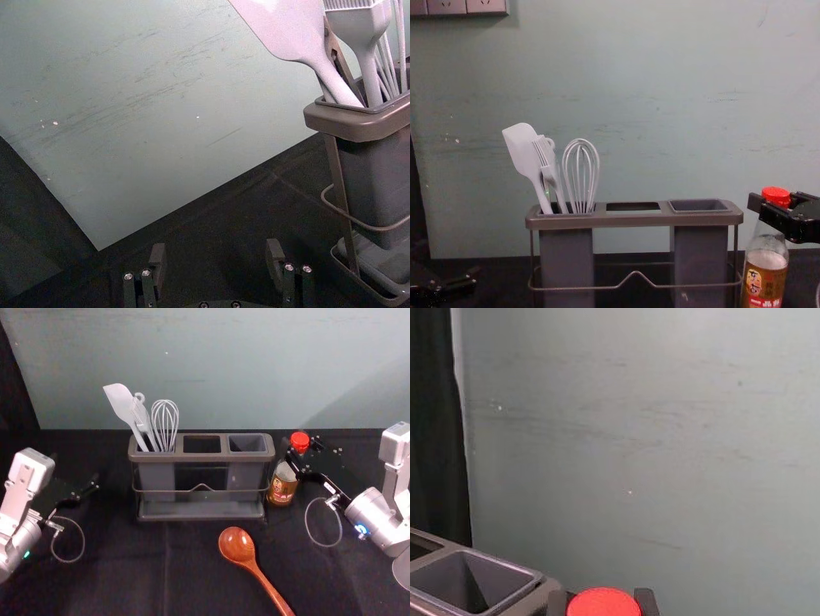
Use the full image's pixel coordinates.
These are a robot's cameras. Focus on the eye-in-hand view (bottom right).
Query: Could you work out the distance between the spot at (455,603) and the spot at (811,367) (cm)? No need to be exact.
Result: Taking depth into account, the spot at (455,603) and the spot at (811,367) are 57 cm apart.
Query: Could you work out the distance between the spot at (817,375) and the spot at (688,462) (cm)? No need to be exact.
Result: Taking depth into account, the spot at (817,375) and the spot at (688,462) are 23 cm apart.
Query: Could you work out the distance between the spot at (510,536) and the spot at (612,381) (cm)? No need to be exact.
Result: Taking depth into account, the spot at (510,536) and the spot at (612,381) are 45 cm apart.
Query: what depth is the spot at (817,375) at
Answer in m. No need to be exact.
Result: The depth of the spot at (817,375) is 0.60 m.
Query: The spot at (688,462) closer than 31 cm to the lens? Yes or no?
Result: no
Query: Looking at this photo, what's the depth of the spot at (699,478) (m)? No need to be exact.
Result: The spot at (699,478) sits 0.71 m from the camera.
